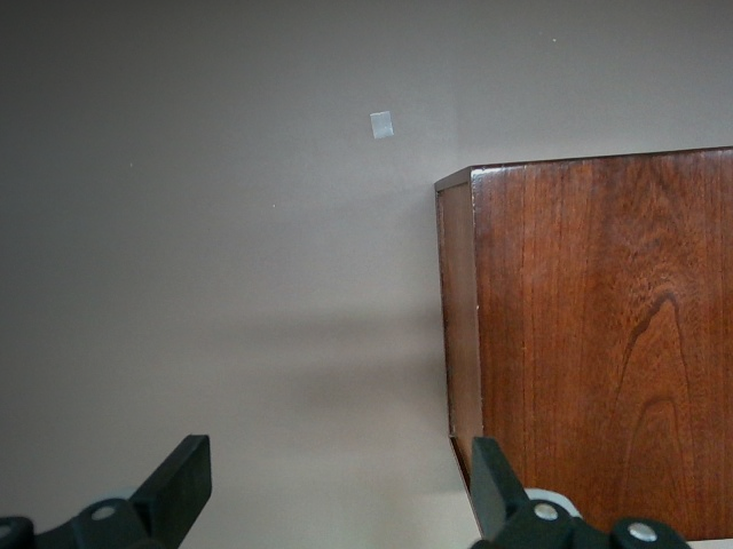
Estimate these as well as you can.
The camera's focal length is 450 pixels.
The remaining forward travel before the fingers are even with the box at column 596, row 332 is 20.0 cm.
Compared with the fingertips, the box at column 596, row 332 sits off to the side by 19.6 cm to the right.
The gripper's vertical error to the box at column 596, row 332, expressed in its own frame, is 0.1 cm up.
